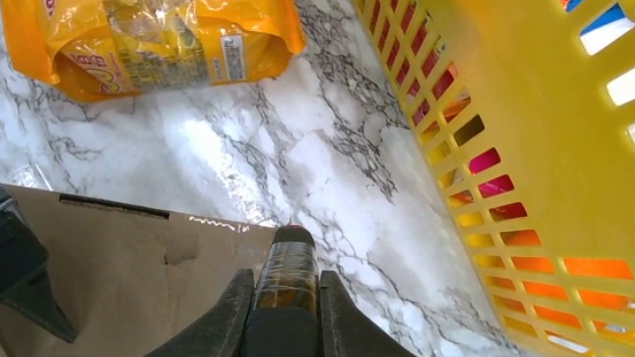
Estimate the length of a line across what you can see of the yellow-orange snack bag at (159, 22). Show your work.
Actual span ≈ 17.6 cm
Endpoints: (4, 22), (299, 22)
Span in the image = 299 − 4 = 295 px
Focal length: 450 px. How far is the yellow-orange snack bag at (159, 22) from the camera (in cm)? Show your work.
Depth = focal length × actual span / span in the image = 450 × 17.6 / 295 = 26.8 cm
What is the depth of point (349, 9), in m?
0.343
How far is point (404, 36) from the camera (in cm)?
26.4
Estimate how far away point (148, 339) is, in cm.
23.7
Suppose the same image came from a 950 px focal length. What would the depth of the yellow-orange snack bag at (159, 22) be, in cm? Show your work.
Depth = focal length × actual span / span in the image = 950 × 17.6 / 295 = 56.7 cm
